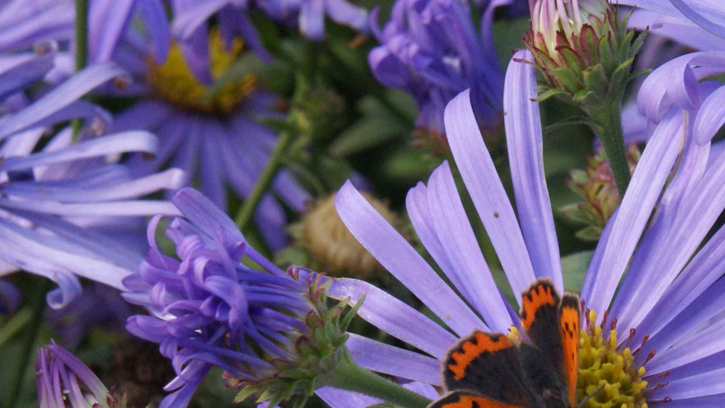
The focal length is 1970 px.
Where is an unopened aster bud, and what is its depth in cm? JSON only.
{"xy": [233, 312], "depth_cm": 15.5}
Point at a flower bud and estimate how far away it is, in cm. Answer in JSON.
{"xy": [575, 29], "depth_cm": 17.5}
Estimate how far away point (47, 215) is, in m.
0.224
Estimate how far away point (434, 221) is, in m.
0.176
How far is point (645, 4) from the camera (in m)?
0.175
